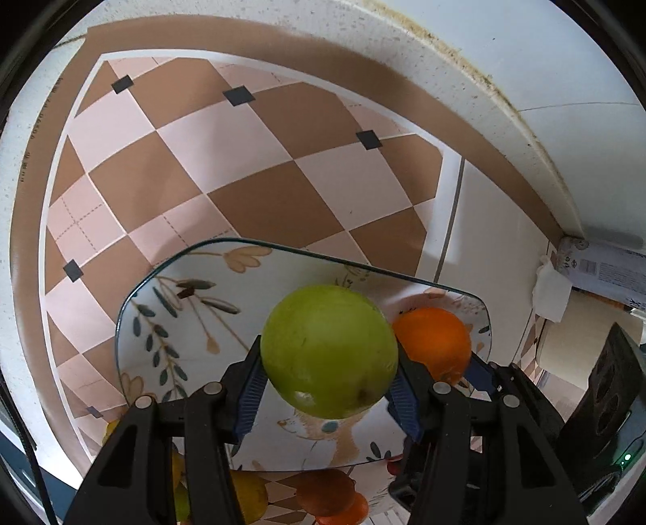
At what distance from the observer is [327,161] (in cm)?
13.2

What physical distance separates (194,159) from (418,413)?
153 millimetres

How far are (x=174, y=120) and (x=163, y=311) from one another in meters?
0.10

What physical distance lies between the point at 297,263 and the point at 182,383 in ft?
0.34

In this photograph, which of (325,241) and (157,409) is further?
(325,241)

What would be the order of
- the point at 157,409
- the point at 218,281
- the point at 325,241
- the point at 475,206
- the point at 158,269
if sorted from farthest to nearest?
the point at 475,206 > the point at 325,241 > the point at 218,281 > the point at 158,269 > the point at 157,409

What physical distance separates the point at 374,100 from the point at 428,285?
12.4 centimetres

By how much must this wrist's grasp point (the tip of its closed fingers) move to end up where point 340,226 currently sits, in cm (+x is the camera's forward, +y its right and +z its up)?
(1.2, 0.9, 6.3)

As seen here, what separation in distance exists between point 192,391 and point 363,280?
0.407ft

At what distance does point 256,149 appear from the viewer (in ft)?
0.39

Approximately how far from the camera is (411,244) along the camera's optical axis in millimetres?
162

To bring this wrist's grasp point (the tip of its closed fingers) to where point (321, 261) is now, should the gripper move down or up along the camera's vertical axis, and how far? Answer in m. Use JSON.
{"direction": "up", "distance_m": 0.041}

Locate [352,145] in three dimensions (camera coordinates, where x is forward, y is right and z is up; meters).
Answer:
(0.134, 0.016, 0.077)

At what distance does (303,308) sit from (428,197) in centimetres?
12.7

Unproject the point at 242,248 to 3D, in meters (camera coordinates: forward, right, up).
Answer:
(0.104, -0.036, 0.011)

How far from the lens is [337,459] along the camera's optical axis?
0.16 metres

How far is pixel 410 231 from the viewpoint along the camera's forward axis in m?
0.16

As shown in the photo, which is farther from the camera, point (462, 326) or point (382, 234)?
point (382, 234)

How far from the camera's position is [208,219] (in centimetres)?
11.9

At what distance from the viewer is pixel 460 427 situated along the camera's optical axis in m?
0.06

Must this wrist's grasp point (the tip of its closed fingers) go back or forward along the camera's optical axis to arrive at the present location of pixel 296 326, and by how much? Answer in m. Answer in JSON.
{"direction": "back", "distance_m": 0.045}

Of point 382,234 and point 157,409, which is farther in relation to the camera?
point 382,234

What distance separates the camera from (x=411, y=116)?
0.461 ft

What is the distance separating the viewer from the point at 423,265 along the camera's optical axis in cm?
16.9

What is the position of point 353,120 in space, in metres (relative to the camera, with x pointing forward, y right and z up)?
(0.130, 0.018, 0.095)

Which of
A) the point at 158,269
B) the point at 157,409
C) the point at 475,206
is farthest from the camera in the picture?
the point at 475,206

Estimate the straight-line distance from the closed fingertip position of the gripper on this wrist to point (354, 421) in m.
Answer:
0.10
